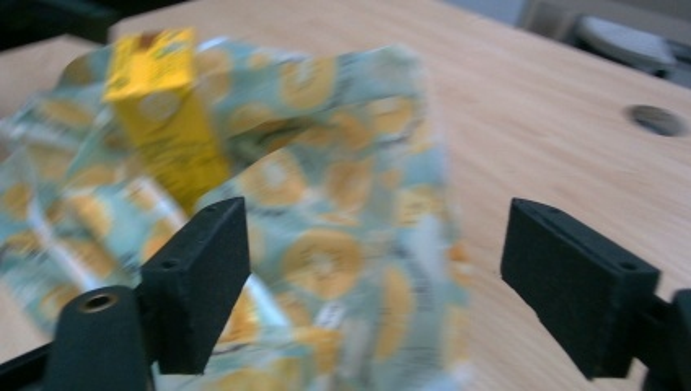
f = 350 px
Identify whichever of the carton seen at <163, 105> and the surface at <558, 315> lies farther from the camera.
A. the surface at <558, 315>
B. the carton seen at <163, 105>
B.

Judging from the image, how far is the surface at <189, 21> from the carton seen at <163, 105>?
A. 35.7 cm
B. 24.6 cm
A.

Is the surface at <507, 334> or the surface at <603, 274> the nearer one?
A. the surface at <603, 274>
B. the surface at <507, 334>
A.

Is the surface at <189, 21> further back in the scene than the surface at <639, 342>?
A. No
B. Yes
B.

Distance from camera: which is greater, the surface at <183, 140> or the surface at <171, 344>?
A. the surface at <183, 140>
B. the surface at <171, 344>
A.

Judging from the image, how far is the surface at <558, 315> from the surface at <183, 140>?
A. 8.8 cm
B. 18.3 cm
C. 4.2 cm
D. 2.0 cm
B.

